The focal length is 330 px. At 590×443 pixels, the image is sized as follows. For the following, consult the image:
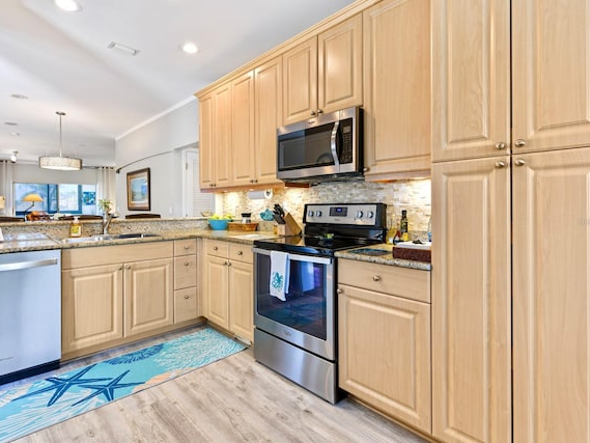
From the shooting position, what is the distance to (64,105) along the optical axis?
4476mm

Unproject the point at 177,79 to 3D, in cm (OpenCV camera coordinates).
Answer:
(-130, -157, 357)

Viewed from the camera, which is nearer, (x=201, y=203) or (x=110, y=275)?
(x=110, y=275)

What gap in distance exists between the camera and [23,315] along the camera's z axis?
2071 millimetres

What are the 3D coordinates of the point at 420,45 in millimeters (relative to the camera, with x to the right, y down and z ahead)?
(672, -947, 1776)

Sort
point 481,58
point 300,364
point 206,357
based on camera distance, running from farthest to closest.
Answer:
point 206,357
point 300,364
point 481,58

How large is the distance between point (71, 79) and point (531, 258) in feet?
14.5

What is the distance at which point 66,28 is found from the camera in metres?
2.51

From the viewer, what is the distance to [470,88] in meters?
1.38

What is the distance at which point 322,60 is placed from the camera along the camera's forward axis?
7.42ft

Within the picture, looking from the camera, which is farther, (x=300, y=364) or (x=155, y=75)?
(x=155, y=75)

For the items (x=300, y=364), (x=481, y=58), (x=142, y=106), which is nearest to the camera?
(x=481, y=58)

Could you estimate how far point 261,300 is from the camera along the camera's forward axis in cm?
237

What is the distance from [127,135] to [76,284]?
464cm

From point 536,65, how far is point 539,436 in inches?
54.0

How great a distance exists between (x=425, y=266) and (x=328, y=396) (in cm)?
100

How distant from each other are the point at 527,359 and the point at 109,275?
2639mm

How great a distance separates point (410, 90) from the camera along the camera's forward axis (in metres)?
1.82

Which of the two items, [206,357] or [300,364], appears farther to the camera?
[206,357]

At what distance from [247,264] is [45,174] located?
10.2 meters

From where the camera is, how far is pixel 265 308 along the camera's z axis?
2.34 meters

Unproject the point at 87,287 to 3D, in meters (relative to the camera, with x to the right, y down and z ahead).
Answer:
(-1.55, 0.50, 2.40)

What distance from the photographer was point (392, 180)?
2022 mm
